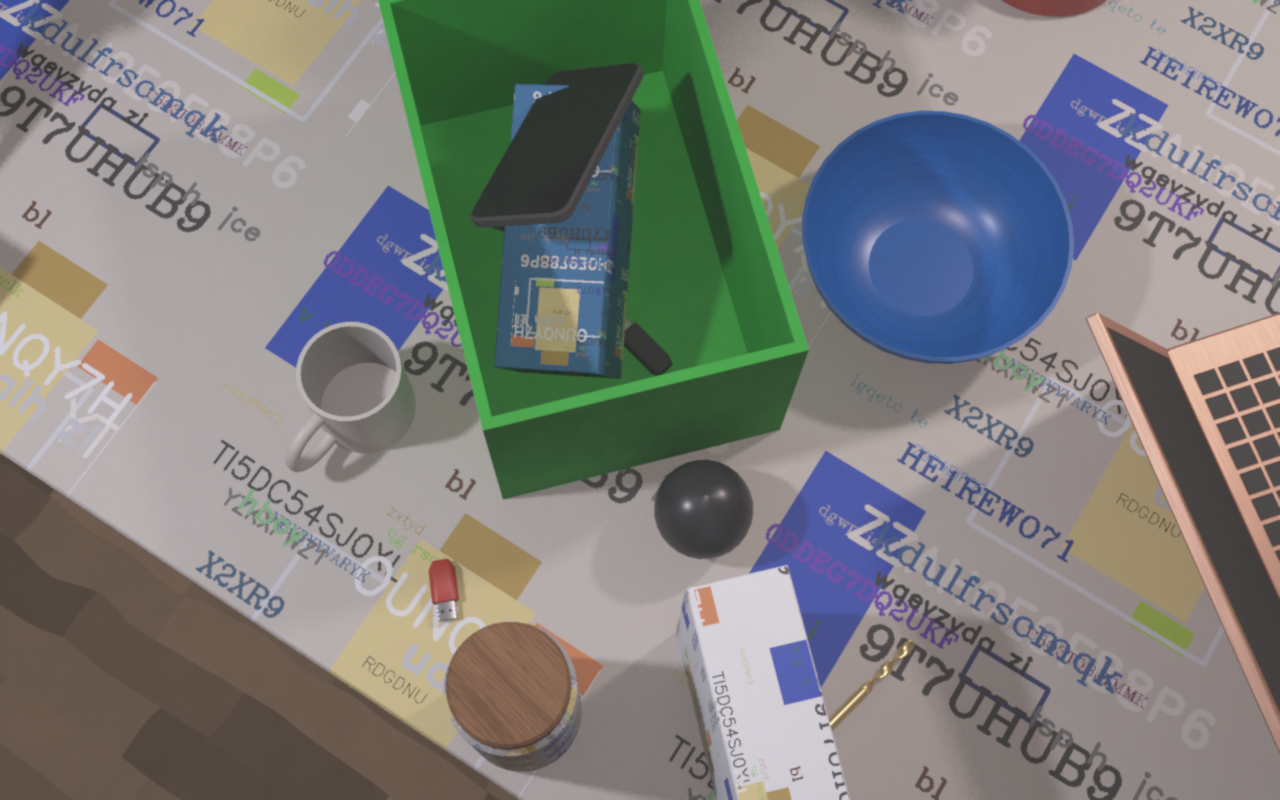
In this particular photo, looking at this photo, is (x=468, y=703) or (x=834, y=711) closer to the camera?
(x=468, y=703)

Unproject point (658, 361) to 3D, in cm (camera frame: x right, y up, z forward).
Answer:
(1.3, 2.7, 108.4)

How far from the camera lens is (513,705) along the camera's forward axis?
87.4 centimetres

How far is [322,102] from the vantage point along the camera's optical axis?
115.7 cm

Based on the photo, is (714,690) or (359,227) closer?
(714,690)

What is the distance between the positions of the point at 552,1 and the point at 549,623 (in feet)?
1.373

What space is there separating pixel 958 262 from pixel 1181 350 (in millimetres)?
168

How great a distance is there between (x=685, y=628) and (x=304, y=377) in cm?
30.3

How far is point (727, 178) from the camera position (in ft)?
3.316

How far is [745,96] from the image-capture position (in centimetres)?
116.4

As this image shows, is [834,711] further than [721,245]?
No

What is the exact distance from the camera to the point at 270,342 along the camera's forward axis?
109.9 cm

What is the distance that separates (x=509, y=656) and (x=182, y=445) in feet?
1.089

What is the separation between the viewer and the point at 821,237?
1.097m

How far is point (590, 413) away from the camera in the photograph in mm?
929

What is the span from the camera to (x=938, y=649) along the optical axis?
1041 millimetres

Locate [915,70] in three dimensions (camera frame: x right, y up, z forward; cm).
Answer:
(20.9, 25.0, 117.3)
